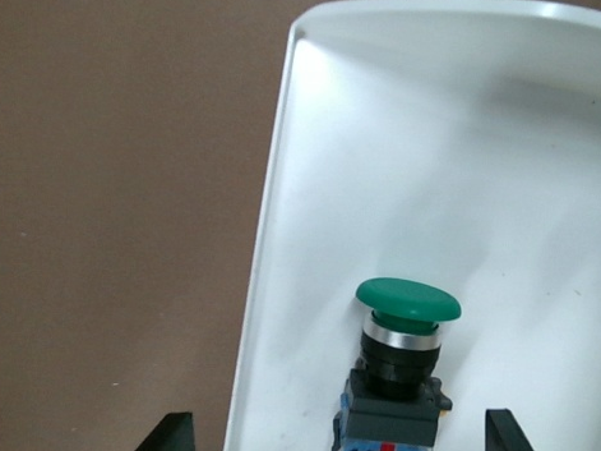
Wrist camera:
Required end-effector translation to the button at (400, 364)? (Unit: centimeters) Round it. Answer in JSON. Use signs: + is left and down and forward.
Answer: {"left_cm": -2, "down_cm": -1, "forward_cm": 1}
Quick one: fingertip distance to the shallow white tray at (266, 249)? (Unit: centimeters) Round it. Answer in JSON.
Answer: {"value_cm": 7}
